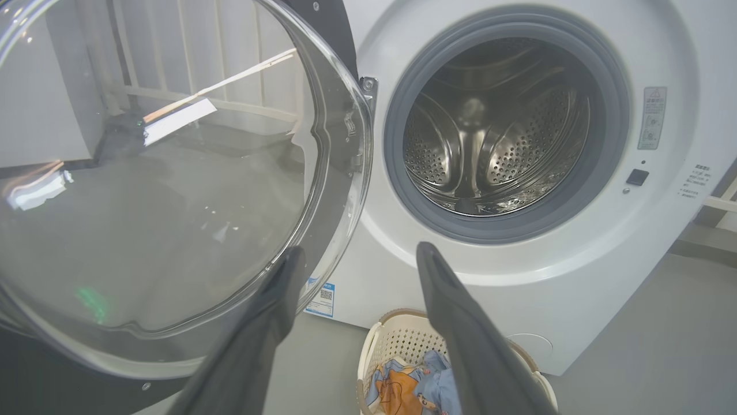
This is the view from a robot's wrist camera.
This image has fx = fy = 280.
Judging by depth only, is the spot at 497,270 nearer to the viewer than the spot at 423,23?
(A) No
(B) Yes
-> A
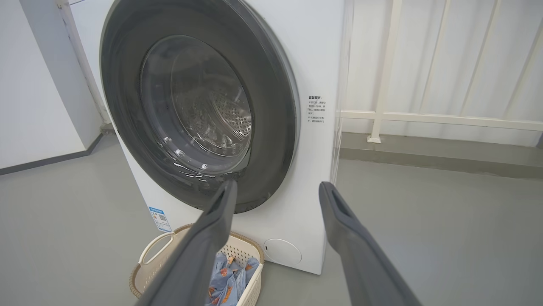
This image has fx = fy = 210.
Judging by depth only, is the white wall located at 37,84 nearer to the viewer than the spot at 284,230?
(A) No
(B) Yes
-> A
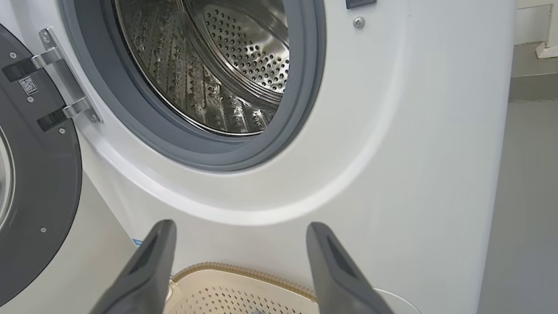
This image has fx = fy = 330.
Judging by depth only, is the shiny steel drum located at 218,35 nearer to the viewer than the grey gasket located at 302,103?
(A) No
(B) Yes
-> A
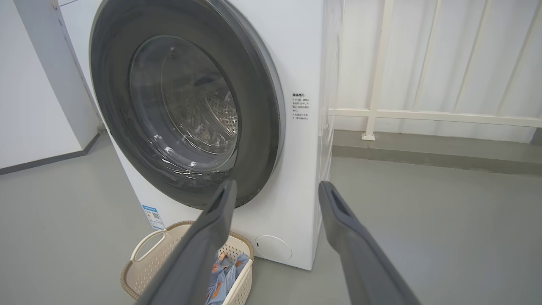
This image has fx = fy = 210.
Judging by depth only, is the spot at 268,23 nearer to the viewer than the washing machine located at 296,169?
(A) Yes
(B) No
-> A
